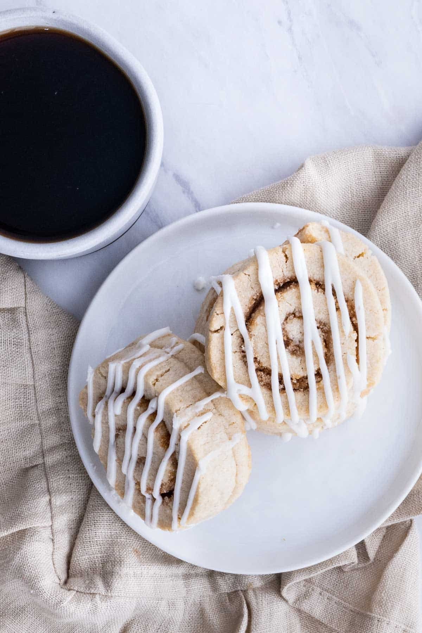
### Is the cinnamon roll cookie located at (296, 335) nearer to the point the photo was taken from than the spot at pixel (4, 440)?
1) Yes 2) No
1

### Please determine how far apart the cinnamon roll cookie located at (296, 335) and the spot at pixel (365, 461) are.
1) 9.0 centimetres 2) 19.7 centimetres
1

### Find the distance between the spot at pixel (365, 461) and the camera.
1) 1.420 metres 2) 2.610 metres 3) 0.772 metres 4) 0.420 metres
4

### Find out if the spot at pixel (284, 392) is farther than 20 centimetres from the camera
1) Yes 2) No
1

